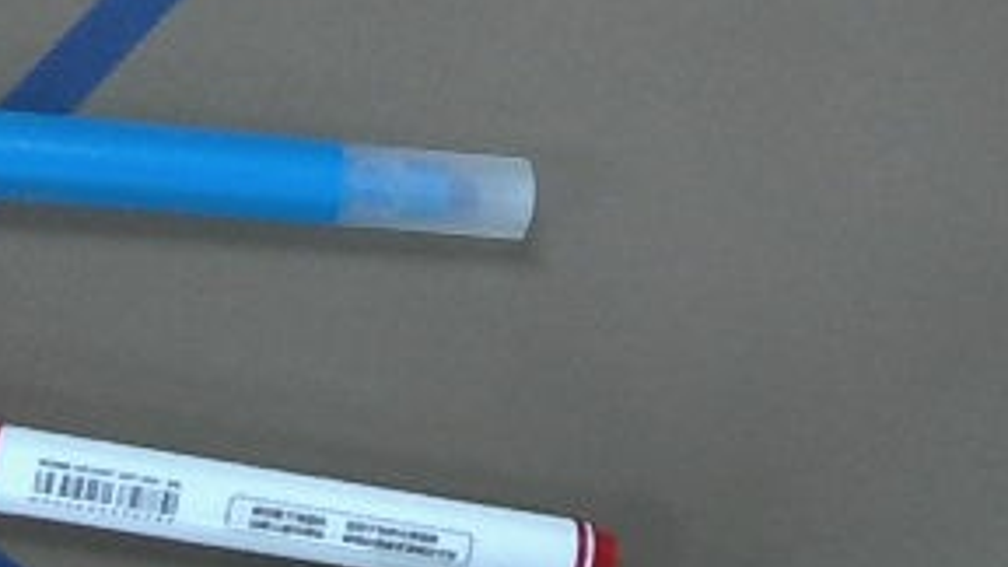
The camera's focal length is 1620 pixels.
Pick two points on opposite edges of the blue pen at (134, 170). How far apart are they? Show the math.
Actual span ≈ 1.5 cm
Edges: (131, 206), (139, 123)
Span in pixels = sqrt((139 - 131)^2 + (206 - 123)^2) = 83 px
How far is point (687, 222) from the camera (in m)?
0.322
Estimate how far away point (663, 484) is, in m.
0.322
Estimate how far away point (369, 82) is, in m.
0.303
